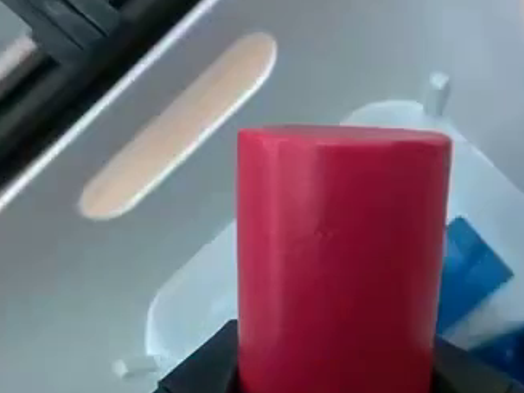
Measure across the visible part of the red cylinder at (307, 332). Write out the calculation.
True span ~ 2.8 cm
Endpoints: (239, 332), (433, 332)
Apparent span = 433 - 239 = 194 px
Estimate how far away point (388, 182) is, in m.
0.065
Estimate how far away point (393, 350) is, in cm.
7.1
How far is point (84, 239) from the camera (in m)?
0.123
